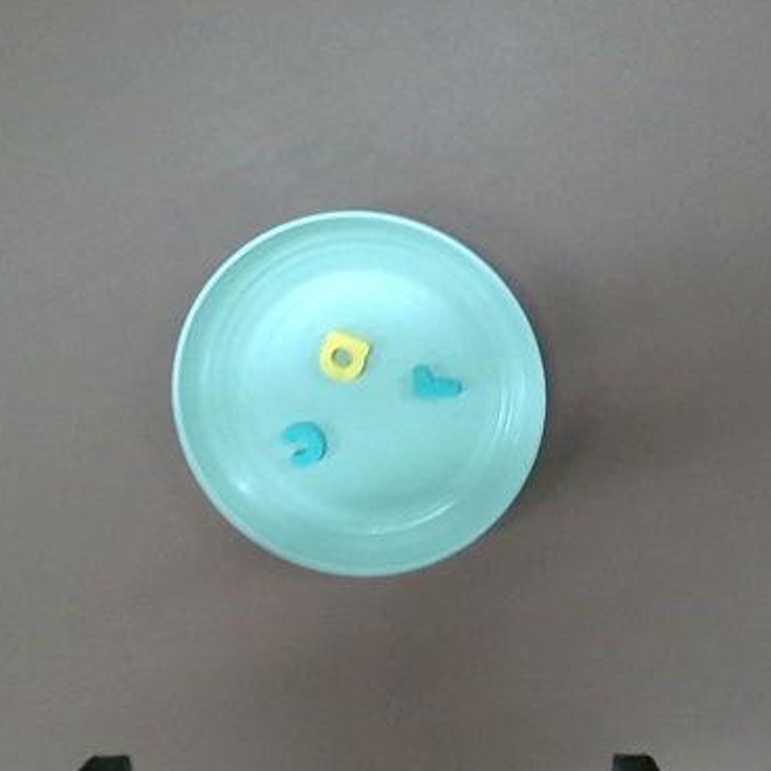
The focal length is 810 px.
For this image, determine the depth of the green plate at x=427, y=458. around 45.7 cm
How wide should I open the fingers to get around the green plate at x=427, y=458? around 19.6 cm
